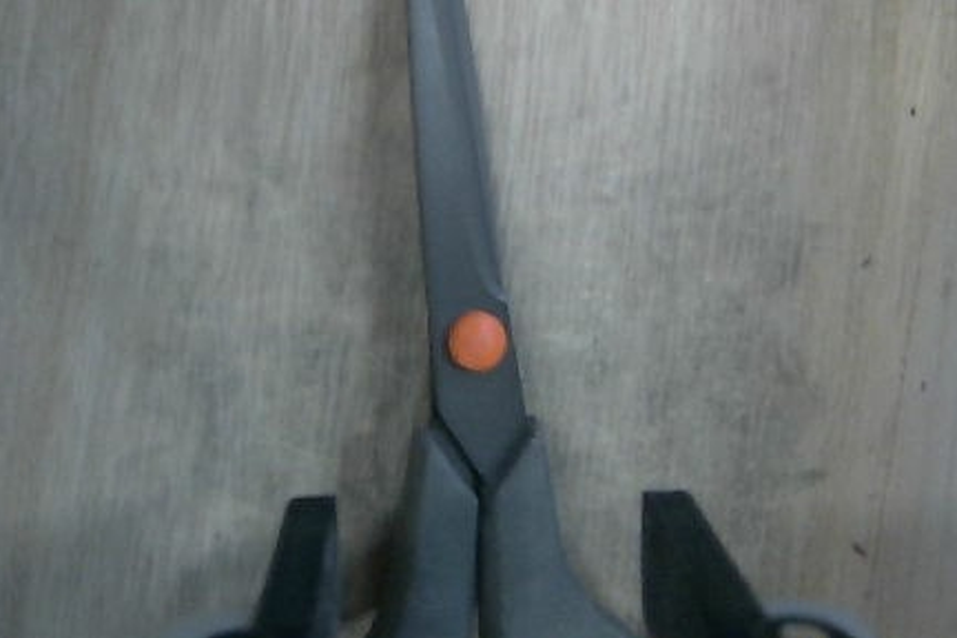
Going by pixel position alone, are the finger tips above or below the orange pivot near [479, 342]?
Below
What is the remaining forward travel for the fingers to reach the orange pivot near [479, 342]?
Approximately 1.6cm
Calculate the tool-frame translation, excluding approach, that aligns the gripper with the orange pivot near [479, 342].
0.1cm left and 2.9cm up
